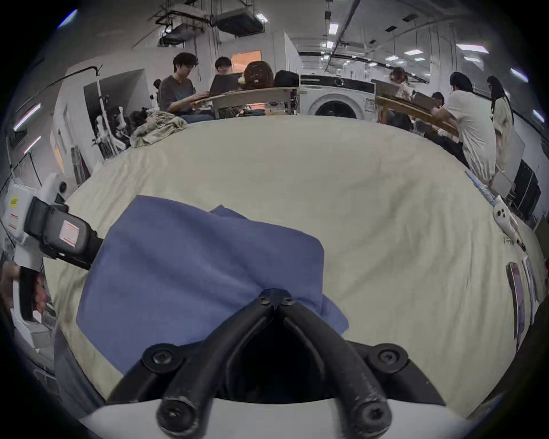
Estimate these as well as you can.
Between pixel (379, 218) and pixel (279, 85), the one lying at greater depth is pixel (279, 85).
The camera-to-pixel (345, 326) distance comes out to 9.9cm.
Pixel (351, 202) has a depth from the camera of 19.8cm.
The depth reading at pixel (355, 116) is 99.9cm.
